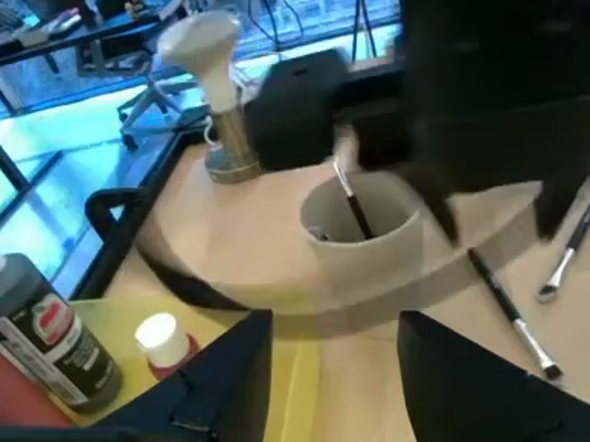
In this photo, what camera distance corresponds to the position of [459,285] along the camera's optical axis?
0.386 m

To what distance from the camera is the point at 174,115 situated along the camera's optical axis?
9.920 ft

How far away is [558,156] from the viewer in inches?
5.32

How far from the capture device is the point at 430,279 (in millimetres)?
398

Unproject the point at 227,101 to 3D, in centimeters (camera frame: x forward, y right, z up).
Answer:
(57.5, -7.8, 13.7)

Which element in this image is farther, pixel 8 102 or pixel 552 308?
pixel 8 102

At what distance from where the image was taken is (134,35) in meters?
2.593

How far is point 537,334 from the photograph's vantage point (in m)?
0.335

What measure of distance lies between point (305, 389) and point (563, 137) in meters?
0.220

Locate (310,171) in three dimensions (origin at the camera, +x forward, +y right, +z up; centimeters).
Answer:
(57.7, 1.7, 5.7)

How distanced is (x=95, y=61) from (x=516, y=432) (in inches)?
119.13

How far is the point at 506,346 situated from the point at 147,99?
3.102 metres

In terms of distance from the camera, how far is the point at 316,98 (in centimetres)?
19.2

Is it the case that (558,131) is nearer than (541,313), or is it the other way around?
(558,131)

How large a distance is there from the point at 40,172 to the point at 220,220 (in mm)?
2888

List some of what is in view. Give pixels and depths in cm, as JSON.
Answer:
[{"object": "pale ribbed cup", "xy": [366, 275], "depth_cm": 31.2}]

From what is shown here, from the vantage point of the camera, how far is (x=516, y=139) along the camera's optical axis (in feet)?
0.431

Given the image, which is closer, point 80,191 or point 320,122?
point 320,122
